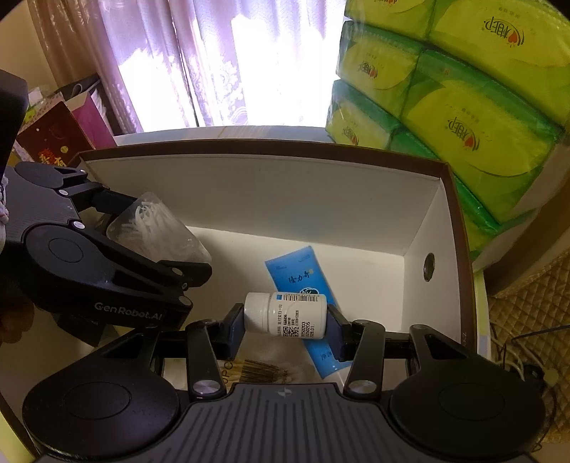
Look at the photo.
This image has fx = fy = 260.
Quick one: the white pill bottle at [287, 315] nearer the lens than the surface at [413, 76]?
yes
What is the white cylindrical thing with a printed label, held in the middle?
It looks like a small white bottle or container with a barcode on its label.
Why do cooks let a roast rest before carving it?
So it keeps its juices.
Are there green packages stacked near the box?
Yes, there are.
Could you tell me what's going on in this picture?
A black gripper holds a small white labelled container above an open box with a few items inside, with green packages and a sheer curtain behind it.
